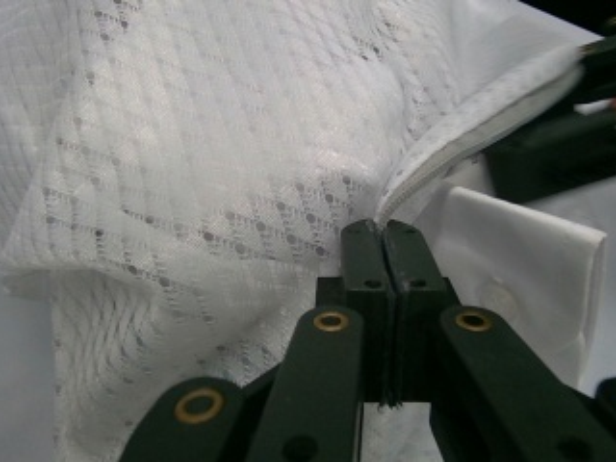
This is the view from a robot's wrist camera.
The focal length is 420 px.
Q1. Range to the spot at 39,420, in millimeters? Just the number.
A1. 139

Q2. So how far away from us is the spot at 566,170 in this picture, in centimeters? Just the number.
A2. 11.5

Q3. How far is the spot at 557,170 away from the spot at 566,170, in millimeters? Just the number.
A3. 3

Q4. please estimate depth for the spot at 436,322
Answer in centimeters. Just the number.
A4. 7.1

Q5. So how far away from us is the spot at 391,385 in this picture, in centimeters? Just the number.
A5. 8.2

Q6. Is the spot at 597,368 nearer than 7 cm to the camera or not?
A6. No.

